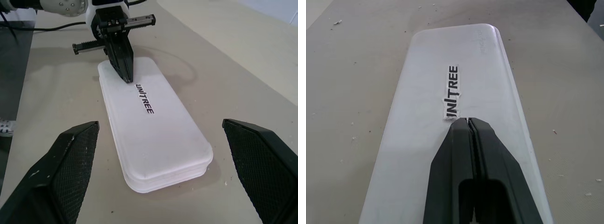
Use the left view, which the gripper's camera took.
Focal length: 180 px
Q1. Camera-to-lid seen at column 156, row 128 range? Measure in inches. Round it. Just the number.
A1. 8

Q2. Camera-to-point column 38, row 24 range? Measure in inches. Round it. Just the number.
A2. 17

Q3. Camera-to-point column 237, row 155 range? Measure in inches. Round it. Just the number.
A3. 3

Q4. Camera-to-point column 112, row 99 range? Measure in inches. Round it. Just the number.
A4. 9

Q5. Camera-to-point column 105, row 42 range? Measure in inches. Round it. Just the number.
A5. 10

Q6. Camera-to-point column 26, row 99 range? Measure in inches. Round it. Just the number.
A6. 10

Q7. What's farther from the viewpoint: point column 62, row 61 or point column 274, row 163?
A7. point column 62, row 61

